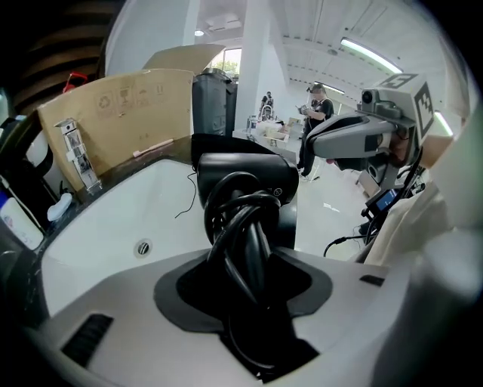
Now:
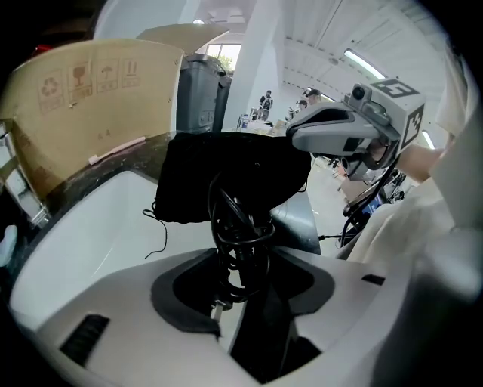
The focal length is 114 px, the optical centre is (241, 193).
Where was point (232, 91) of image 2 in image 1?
[239, 95]
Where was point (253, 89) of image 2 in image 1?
[258, 90]
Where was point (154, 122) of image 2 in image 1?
[178, 128]
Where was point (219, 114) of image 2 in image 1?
[230, 118]
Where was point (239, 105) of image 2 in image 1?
[247, 107]
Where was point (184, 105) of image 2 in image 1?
[198, 113]
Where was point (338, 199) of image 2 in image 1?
[356, 193]
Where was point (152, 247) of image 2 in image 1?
[181, 209]
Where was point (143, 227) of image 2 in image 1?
[175, 195]
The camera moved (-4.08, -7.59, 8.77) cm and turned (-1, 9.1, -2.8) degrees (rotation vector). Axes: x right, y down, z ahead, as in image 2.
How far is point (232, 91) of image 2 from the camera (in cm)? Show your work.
In image 1: (239, 95)
Lens distortion: too large to triangulate
Depth ~ 95.1 cm
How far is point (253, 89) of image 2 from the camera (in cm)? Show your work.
In image 1: (258, 90)
Lens distortion: too large to triangulate
Depth ~ 93.9 cm
